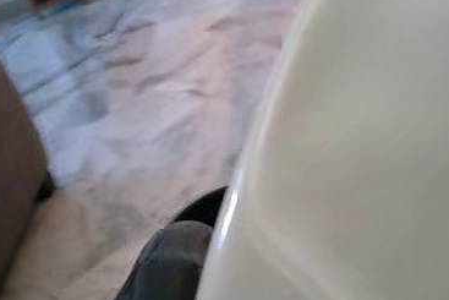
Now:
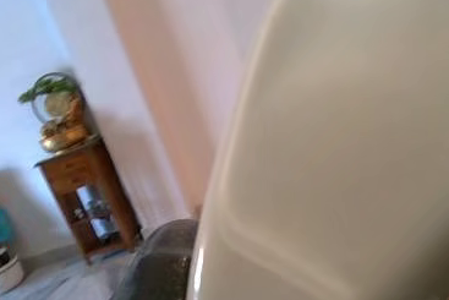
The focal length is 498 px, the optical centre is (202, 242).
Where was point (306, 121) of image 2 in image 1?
out of view
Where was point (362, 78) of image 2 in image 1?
out of view
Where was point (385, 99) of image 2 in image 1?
out of view
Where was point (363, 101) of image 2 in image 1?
out of view
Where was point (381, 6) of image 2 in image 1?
out of view
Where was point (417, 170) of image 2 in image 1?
out of view
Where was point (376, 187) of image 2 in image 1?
out of view
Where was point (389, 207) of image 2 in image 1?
out of view
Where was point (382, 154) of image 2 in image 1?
out of view
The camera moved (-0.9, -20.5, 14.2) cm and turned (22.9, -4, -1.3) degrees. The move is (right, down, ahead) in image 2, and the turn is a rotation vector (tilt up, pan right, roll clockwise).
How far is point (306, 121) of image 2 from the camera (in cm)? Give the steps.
In image 1: out of view, so can't triangulate
Estimated depth ~ 6.6 cm
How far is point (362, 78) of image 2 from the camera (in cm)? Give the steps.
In image 1: out of view, so can't triangulate
Estimated depth ~ 6.2 cm
